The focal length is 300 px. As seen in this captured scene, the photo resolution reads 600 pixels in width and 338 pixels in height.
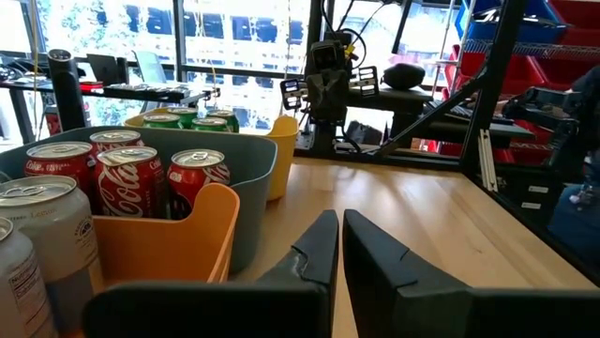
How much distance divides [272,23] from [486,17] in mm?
1932

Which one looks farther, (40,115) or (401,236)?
(40,115)

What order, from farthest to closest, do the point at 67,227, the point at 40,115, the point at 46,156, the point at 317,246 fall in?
the point at 40,115 > the point at 46,156 > the point at 67,227 > the point at 317,246

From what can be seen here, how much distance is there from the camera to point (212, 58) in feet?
10.556

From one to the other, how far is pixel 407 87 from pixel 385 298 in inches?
47.24

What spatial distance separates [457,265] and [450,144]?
70.7cm

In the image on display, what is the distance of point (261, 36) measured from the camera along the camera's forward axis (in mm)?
3151

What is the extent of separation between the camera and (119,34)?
3098 millimetres

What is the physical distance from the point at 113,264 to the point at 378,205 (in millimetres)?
421

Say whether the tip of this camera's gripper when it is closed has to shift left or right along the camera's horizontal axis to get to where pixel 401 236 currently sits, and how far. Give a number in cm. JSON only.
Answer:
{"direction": "right", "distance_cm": 14.2}

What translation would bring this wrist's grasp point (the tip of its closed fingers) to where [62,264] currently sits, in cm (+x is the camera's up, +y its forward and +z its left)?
(-5.2, 12.1, 19.4)

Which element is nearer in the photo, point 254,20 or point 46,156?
point 46,156

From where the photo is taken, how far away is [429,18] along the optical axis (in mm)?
3012

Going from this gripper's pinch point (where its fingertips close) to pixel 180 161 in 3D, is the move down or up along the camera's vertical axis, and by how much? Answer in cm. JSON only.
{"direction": "up", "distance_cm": 3.1}

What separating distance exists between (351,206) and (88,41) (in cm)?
371.5

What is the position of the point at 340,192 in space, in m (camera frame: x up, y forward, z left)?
(-0.040, 0.602, -0.076)

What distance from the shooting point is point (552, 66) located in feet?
7.451

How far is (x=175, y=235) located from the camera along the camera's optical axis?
0.980 feet

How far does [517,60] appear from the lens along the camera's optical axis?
2.271 metres

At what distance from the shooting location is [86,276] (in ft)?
0.816

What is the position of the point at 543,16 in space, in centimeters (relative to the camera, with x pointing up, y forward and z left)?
(116.8, 225.8, -181.1)

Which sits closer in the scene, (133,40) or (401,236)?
(401,236)

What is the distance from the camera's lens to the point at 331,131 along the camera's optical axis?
30.10 inches

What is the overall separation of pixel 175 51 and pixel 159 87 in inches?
44.51

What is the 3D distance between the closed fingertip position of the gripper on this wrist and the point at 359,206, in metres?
0.452

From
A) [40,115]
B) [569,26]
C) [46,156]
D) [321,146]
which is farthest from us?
[40,115]

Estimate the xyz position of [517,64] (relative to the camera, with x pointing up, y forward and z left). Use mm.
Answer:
(818, 2285, -1633)
